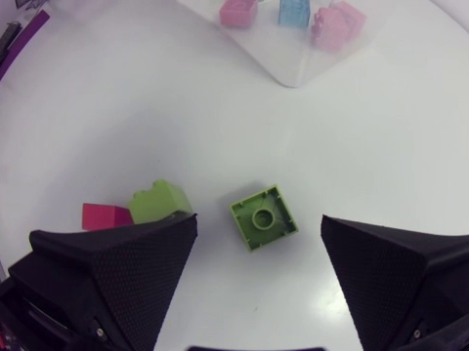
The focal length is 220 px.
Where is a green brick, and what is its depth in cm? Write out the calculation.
Pixel: (261, 213)
Edge pixels: (239, 228), (287, 207)
Size in pixels = √((287 - 239)² + (228 - 207)²) = 52 px
Physical size ≈ 3.2 cm
Depth = focal length · physical size / size in pixels = 220 · 3.2 / 52 = 13.5 cm
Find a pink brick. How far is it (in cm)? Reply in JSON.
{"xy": [238, 10], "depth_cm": 17.5}
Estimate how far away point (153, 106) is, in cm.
17.2
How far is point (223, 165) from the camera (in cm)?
15.8
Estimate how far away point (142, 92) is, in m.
0.177
